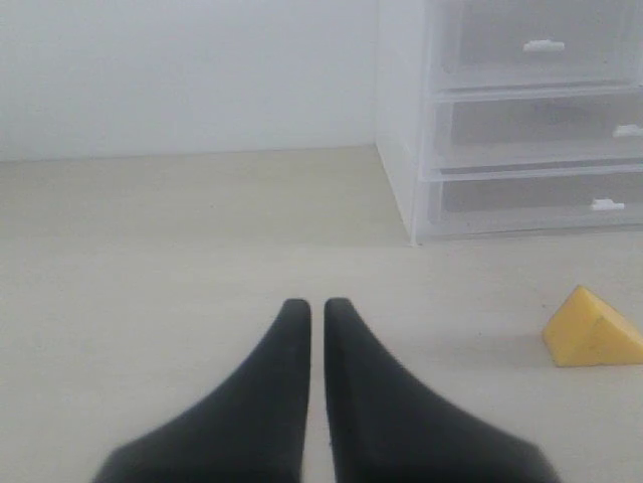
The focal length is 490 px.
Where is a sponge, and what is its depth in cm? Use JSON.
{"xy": [593, 330], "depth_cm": 32.9}
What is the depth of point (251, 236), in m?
0.504
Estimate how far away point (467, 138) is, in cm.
43.1
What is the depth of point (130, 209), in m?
0.561
